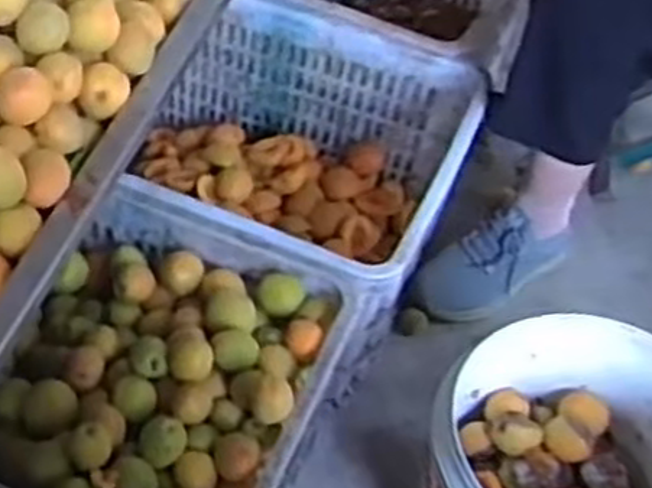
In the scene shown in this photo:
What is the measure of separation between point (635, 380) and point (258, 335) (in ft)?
1.141

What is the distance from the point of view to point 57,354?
35.97 inches

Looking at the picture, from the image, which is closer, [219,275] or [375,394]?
[219,275]

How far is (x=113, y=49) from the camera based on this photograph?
831 mm

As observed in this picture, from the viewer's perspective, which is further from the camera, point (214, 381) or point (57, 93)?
point (214, 381)

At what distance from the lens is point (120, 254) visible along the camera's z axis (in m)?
0.997

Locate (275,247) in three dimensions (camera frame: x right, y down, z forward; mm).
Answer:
(-52, 4, 966)

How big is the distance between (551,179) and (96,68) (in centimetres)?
60.1

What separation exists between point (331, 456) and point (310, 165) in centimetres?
36.6

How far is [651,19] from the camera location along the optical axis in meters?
1.047

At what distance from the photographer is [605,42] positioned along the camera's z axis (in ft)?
3.484

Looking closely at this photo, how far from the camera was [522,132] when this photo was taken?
1129mm

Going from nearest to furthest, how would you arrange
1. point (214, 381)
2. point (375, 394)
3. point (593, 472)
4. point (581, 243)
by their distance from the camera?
point (214, 381), point (593, 472), point (375, 394), point (581, 243)

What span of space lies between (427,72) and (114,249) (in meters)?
0.414

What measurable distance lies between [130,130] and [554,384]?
49.4cm

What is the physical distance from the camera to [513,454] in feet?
3.229

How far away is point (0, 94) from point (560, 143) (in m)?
0.607

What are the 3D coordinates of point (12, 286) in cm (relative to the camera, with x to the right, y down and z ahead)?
(-22.5, 3.0, 67.7)

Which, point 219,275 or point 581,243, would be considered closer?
point 219,275

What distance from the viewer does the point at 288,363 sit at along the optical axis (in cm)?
89.0

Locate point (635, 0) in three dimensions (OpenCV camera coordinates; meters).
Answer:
(0.284, -0.230, 1.038)

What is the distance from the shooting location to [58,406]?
0.846m

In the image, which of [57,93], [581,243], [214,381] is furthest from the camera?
[581,243]
